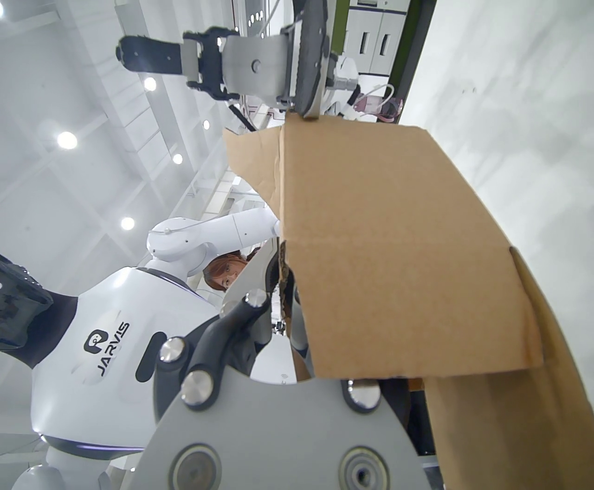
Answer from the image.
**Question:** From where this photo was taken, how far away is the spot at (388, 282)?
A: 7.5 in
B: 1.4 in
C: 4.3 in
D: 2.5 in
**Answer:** D

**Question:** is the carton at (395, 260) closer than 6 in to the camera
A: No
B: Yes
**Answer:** B

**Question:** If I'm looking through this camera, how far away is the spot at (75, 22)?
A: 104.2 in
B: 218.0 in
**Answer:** A

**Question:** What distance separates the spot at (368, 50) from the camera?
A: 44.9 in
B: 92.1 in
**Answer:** A

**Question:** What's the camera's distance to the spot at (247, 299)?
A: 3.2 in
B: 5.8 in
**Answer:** A

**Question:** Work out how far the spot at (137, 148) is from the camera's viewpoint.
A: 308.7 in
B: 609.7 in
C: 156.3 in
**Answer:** C

